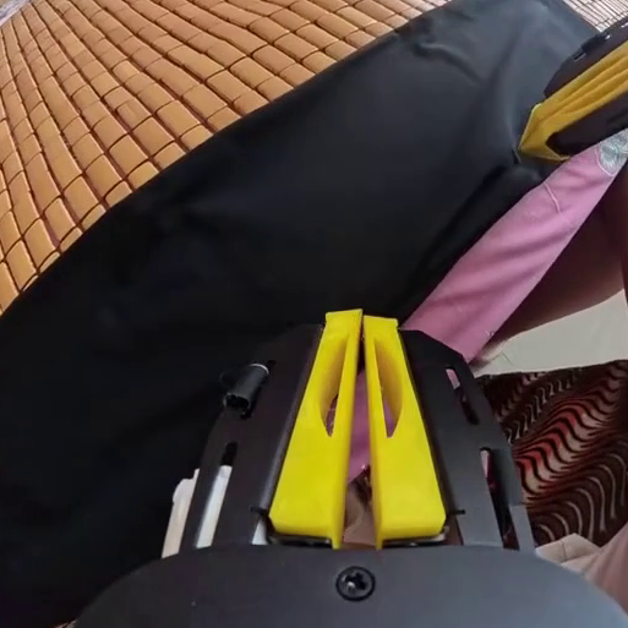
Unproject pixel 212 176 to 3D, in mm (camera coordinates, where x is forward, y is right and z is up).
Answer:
(234, -75, 97)

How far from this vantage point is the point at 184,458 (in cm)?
20.7

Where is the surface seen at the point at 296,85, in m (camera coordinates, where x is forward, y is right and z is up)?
(0.269, -0.022, 0.203)

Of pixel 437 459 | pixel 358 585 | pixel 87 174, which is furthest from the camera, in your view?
pixel 87 174

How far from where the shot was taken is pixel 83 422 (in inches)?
8.30

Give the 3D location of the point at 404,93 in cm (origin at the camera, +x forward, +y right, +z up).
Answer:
(24.6, 7.0, 18.5)

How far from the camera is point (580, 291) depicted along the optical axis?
18.17 inches

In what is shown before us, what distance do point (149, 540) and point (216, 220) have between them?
0.740 ft

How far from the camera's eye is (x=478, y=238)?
22.8 cm

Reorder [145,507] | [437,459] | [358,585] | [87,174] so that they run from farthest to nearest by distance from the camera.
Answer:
[87,174]
[145,507]
[437,459]
[358,585]

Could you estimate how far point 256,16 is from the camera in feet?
0.968

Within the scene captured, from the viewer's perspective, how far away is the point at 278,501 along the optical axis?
65 millimetres

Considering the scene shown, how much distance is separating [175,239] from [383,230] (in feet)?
0.469

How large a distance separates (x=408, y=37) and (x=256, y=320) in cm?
30.2

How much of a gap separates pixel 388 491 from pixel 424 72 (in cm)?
32.3

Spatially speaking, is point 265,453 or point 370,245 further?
point 370,245

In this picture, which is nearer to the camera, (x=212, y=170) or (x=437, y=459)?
(x=437, y=459)

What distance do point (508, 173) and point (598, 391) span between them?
278mm

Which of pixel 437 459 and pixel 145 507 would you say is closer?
pixel 437 459

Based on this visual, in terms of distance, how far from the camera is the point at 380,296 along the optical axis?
0.727 feet

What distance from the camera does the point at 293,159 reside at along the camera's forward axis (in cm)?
23.5

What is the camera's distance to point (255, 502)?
2.54 inches

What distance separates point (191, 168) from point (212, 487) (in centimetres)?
23.1
